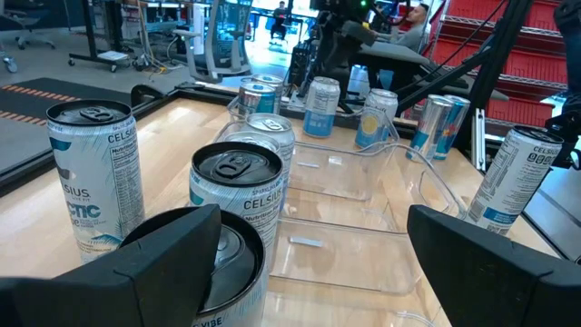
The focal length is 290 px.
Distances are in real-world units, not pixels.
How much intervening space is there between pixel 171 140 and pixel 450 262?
55.6 centimetres

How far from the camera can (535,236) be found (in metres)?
0.446

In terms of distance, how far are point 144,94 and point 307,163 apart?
0.474m

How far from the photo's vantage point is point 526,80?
2.125 m

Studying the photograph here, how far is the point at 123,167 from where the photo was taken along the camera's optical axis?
0.800 ft

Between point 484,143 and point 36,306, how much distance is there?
0.803 meters

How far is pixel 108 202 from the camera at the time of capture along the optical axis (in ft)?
0.811

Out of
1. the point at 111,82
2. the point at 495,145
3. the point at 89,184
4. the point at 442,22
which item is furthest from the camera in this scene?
the point at 111,82

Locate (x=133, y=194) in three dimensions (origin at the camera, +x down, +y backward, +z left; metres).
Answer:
(0.025, -0.264, 0.144)

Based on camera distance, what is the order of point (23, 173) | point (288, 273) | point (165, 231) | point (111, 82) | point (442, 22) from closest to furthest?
1. point (165, 231)
2. point (288, 273)
3. point (23, 173)
4. point (442, 22)
5. point (111, 82)

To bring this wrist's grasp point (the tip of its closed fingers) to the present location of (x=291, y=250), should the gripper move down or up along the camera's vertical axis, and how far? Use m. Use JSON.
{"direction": "down", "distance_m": 0.080}

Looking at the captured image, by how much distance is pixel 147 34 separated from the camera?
3.953 m

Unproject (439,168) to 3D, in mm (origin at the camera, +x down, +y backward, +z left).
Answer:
(2, -623, -312)

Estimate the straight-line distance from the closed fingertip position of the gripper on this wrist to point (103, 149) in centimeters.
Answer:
19.8

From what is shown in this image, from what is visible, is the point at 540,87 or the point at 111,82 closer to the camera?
the point at 540,87

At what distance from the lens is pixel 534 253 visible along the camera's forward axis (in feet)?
0.224

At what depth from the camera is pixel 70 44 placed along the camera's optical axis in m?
4.667

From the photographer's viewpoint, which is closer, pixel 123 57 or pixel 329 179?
pixel 329 179

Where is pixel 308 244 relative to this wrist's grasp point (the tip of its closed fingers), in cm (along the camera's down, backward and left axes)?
(7.7, -25.5, -0.9)

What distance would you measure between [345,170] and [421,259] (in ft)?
1.271

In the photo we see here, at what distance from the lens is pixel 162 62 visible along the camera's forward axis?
3.917 meters

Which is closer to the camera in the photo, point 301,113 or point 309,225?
point 309,225

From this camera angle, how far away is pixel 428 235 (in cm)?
9.5

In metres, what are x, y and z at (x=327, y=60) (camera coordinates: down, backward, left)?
(-0.211, -0.581, -0.068)

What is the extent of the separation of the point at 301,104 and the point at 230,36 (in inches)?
95.92

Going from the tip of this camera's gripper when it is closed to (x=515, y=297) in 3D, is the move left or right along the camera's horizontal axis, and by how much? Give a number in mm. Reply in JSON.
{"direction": "right", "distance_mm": 39}

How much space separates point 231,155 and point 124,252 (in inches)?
4.99
